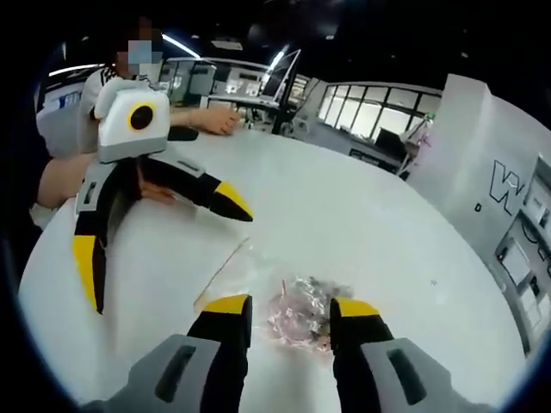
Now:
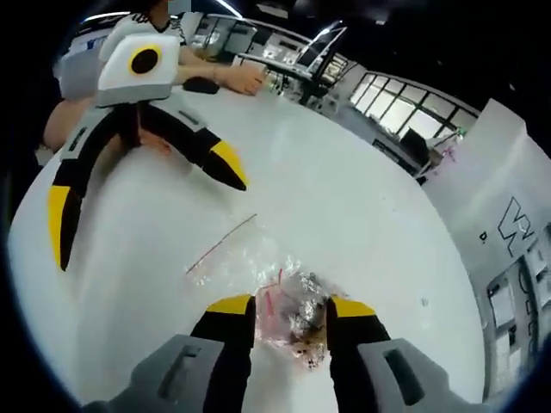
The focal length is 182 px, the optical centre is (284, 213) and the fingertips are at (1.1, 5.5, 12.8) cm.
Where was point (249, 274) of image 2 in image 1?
[256, 289]
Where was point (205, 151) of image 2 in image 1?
[210, 193]
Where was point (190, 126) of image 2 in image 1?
[192, 173]
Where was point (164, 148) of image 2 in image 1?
[165, 197]
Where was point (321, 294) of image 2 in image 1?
[326, 295]
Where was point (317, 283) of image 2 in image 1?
[320, 286]
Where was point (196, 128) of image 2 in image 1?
[198, 174]
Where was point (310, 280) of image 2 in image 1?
[314, 285]
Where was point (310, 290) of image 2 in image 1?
[316, 293]
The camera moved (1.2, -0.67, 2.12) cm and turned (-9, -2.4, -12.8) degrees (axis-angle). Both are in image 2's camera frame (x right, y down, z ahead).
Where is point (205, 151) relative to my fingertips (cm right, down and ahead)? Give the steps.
Match in image 1: (210, 193)
Lens distortion: too large to triangulate
Depth ≈ 13.8 cm
Right of the camera ≈ -6.8 cm
Down from the camera ≈ -5.3 cm
From the fingertips = (right, down, depth) − fingertips = (-6.8, -5.3, 13.8) − (1.1, 5.5, 12.8) = (-7.9, -10.8, 1.0) cm
Would the fingertips close on that exact spot? no
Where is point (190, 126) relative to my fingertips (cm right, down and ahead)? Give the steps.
Match in image 1: (192, 173)
Lens distortion: too large to triangulate
Depth ≈ 13.4 cm
Right of the camera ≈ -8.5 cm
Down from the camera ≈ -7.9 cm
From the fingertips = (right, down, depth) − fingertips = (-8.5, -7.9, 13.4) − (1.1, 5.5, 12.8) = (-9.6, -13.4, 0.6) cm
Would the fingertips close on that exact spot? no
